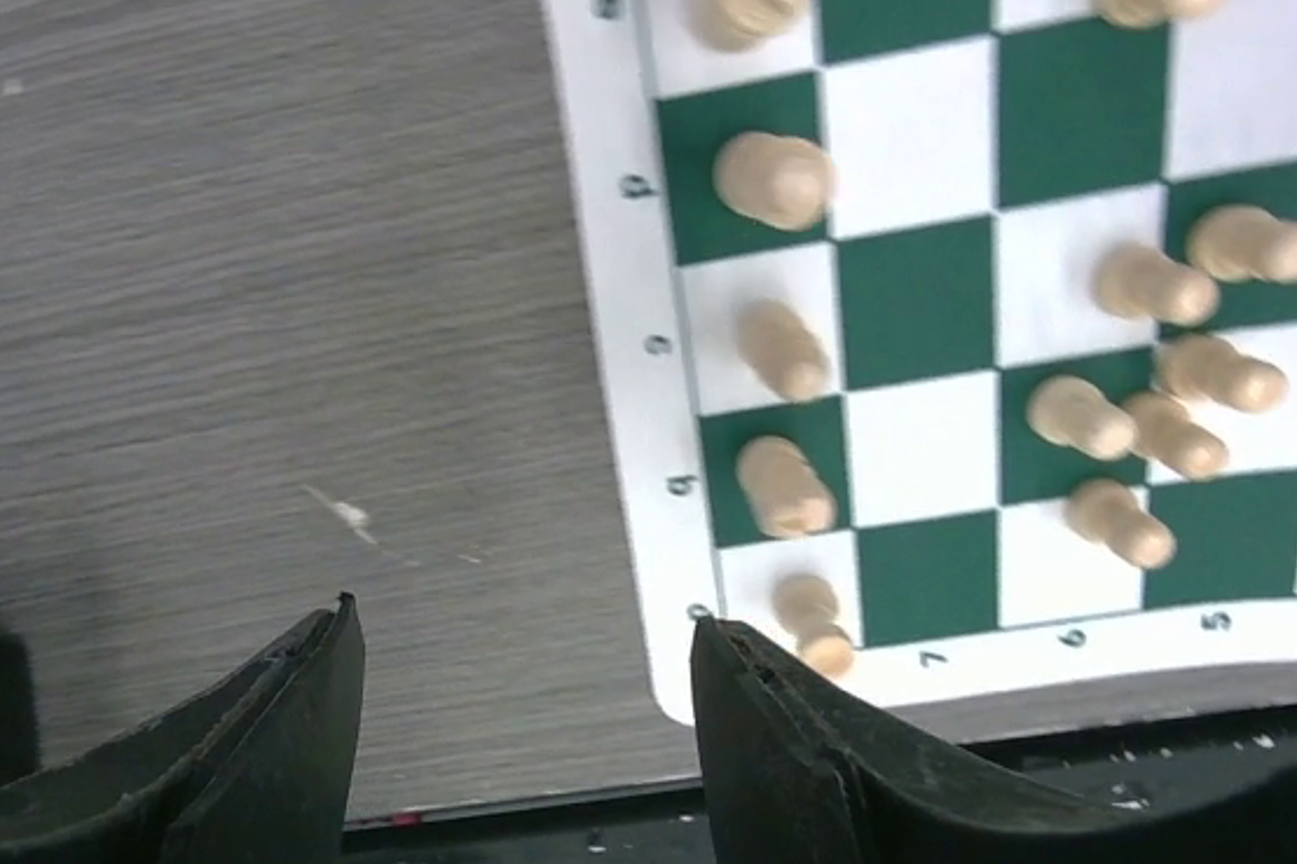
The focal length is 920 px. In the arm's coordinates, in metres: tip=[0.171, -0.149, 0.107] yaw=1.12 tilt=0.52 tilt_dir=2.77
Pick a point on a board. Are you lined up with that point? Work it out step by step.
Board: pixel (1010, 134)
Going straight down, the gripper lands at: (552, 467)
Error right in the image ≈ 0.102 m
Error up in the image ≈ 0.081 m
Image right, in the arm's axes = (cos(yaw), sin(yaw)) = (cos(1.12), sin(1.12)) = (0.436, 0.900)
Image up, in the arm's axes = (-sin(yaw), cos(yaw)) = (-0.900, 0.436)
Move = error right × image right + error up × image up = 0.102 × (0.436, 0.900) + 0.081 × (-0.900, 0.436) = (-0.028, 0.127) m
Goal = tip + move = (0.171, -0.149) + (-0.028, 0.127) = (0.143, -0.022) m
Distance to move = √((-0.028)² + 0.127²) = 0.130 m
Lined up (within 0.02 m)? 0.130 ≥ 0.02, so no
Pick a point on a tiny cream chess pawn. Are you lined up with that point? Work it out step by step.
Tiny cream chess pawn: pixel (792, 504)
Going straight down, the gripper lands at: (552, 467)
Error right in the image ≈ 0.053 m
Error up in the image ≈ 0.005 m (as if seen from straight overhead; perspective puts the point's pixel below the landing spot)
Image right, in the arm's axes = (cos(yaw), sin(yaw)) = (cos(1.12), sin(1.12)) = (0.436, 0.900)
Image up, in the arm's axes = (-sin(yaw), cos(yaw)) = (-0.900, 0.436)
Move = error right × image right + error up × image up = 0.053 × (0.436, 0.900) + 0.005 × (-0.900, 0.436) = (0.019, 0.050) m
Goal = tip + move = (0.171, -0.149) + (0.019, 0.050) = (0.190, -0.099) m
Distance to move = √(0.019² + 0.050²) = 0.053 m
Lined up (within 0.02 m)? 0.053 ≥ 0.02, so no
